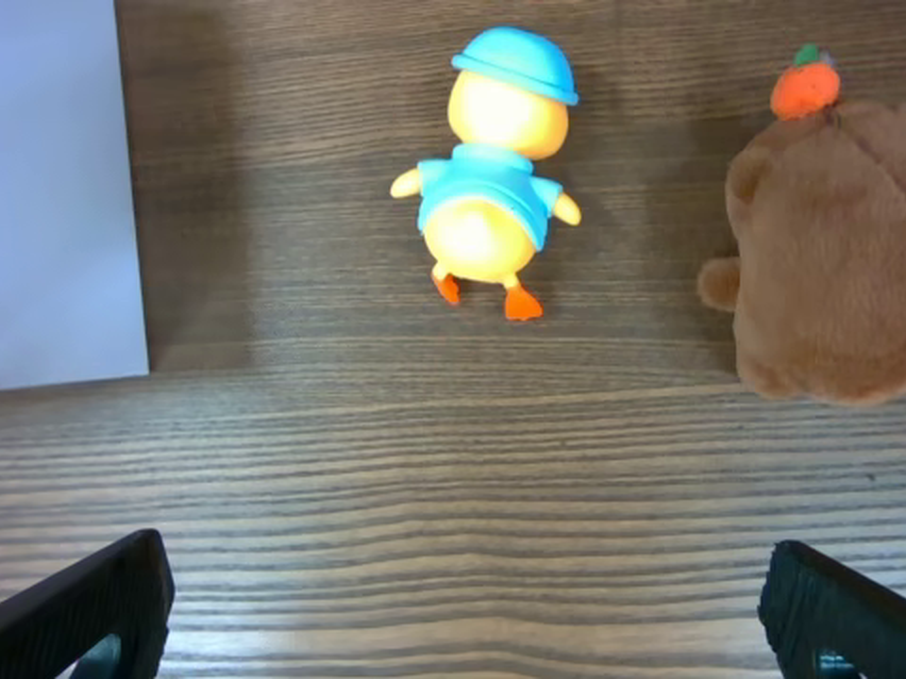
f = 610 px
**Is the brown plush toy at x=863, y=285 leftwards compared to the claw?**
No

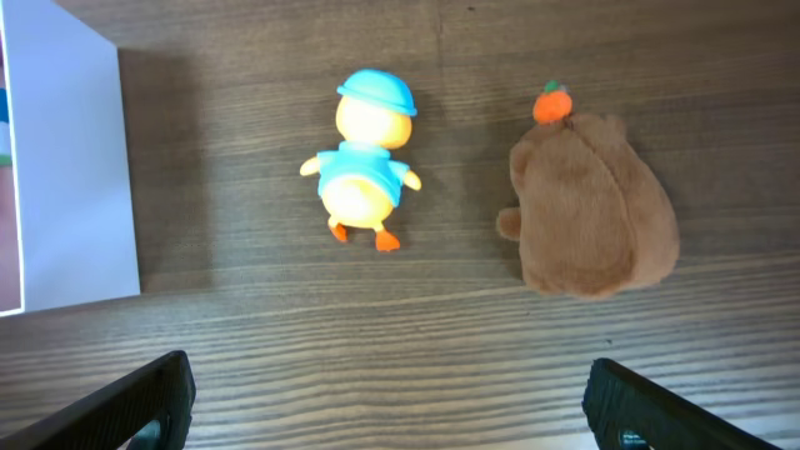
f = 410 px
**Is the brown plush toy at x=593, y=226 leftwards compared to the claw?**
No

